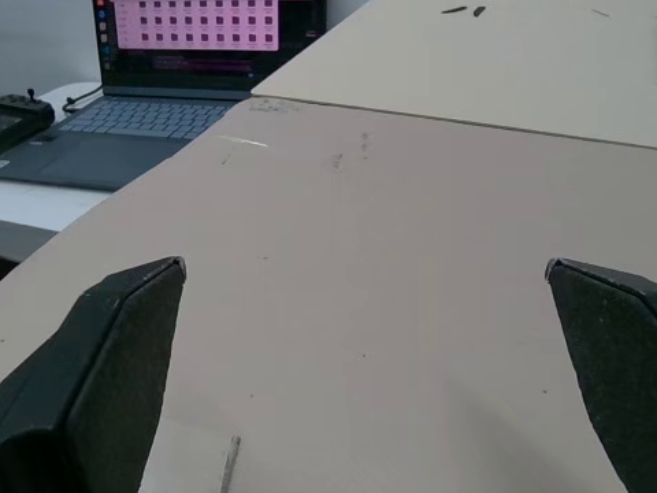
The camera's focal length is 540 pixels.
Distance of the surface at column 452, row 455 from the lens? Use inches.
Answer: Approx. 5.3 in.
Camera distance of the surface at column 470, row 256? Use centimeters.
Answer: Approx. 20.3 cm.
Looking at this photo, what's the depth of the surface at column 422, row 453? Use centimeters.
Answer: Approx. 13.6 cm.
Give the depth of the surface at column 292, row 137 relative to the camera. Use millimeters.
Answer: Approx. 291 mm.
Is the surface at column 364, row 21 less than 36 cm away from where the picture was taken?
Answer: Nope.
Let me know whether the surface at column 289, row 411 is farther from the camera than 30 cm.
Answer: Nope.
